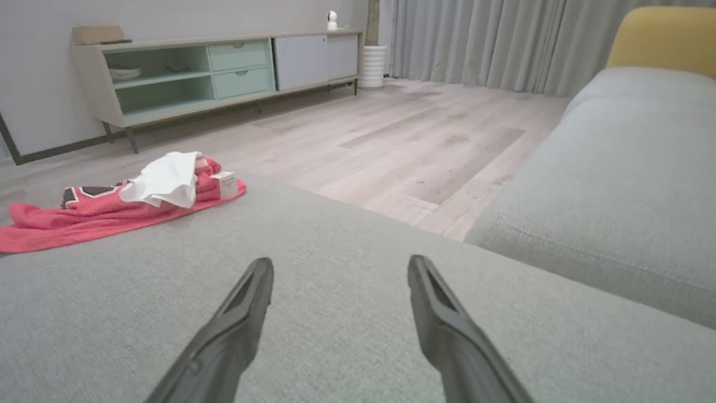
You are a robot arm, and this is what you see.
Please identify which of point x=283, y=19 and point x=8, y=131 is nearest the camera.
Point x=8, y=131

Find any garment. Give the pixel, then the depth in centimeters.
x=103, y=213, 36 cm

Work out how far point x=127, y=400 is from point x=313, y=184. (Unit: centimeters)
123 cm

